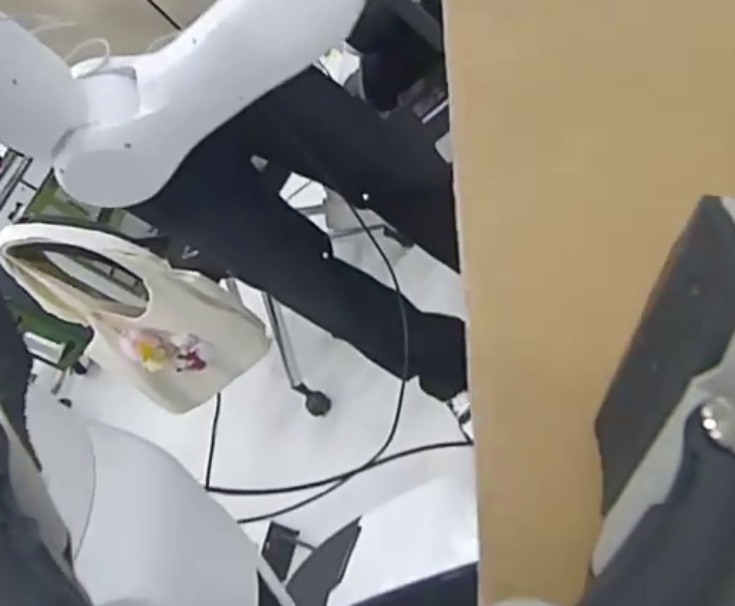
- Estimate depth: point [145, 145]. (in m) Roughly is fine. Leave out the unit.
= 0.57
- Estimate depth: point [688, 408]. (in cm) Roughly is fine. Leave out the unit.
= 8
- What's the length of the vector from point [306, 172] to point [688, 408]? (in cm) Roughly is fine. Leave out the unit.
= 106
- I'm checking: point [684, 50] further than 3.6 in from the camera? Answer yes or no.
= Yes
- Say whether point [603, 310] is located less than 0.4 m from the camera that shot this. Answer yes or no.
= Yes
